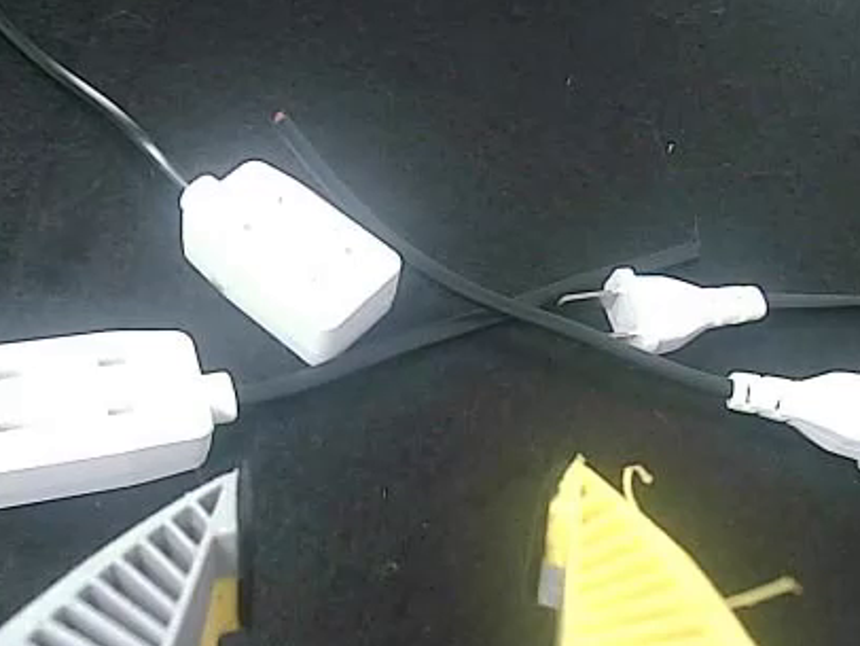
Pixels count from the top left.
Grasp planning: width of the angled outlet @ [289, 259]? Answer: 3.3 centimetres
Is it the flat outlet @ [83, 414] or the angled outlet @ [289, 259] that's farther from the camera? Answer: The angled outlet
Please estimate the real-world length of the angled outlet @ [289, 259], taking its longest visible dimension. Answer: 5.6 centimetres
